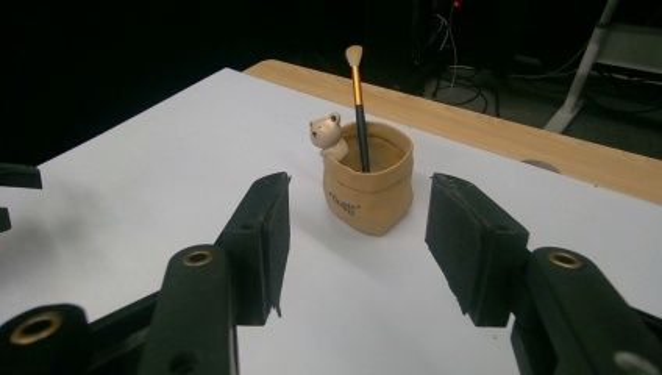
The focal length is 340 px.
Do you think the surface at (491, 60) or the surface at (142, 75) is closer to the camera?

the surface at (142, 75)

Taking the surface at (358, 325) as the closer one, how much farther is the surface at (253, 139)?

20.3 cm

Which is further off, the surface at (659, 144) or the surface at (501, 252)?

the surface at (659, 144)

What's the camera's distance to the surface at (297, 157)?

41.9 cm

Compute the norm of the vector from the surface at (501, 252) to the surface at (659, 144).

179.1 cm

How far apart, point to point, are the surface at (142, 75) and the surface at (297, 157)?

60.9 cm

